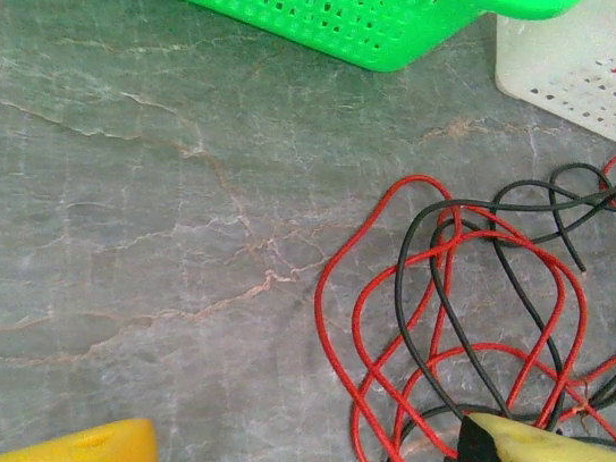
Q: Is the strip of image to the left of the white basket at x=591, y=65 narrower than the strip to its right? Return JSON.
A: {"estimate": "no"}
Q: Which vertical rule-of-thirds line is the white basket at x=591, y=65 nearer to: left or right? Return JSON.
A: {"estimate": "right"}
